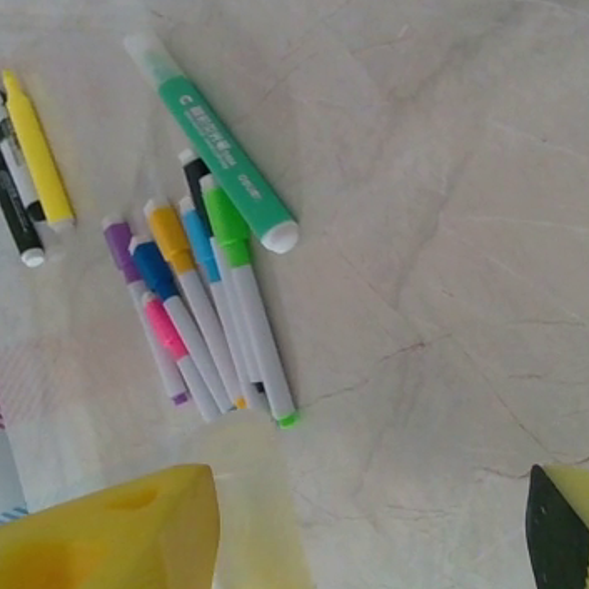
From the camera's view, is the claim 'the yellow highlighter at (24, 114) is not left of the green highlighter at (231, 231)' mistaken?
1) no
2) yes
2) yes
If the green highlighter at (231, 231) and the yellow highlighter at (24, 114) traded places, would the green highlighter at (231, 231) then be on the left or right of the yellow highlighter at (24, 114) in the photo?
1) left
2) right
1) left
